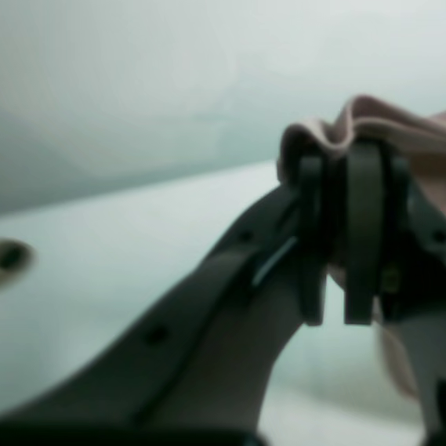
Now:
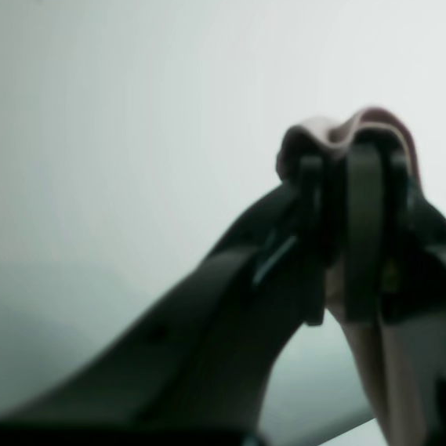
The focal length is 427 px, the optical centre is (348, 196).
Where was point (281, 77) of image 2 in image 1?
out of view
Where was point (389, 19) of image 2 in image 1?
out of view
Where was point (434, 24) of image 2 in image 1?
out of view
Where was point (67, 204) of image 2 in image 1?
out of view
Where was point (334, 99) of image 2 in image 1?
out of view
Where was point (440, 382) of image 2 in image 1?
on the gripper
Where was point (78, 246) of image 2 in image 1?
out of view
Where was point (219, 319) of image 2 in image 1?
on the gripper
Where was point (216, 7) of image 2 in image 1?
out of view
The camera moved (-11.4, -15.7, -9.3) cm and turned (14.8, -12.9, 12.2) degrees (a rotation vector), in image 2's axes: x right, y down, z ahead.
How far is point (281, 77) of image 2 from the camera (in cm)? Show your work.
In image 1: out of view, so can't triangulate
Estimated depth ≈ 54.9 cm
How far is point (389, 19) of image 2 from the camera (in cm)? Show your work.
In image 1: out of view, so can't triangulate
Estimated depth ≈ 56.2 cm
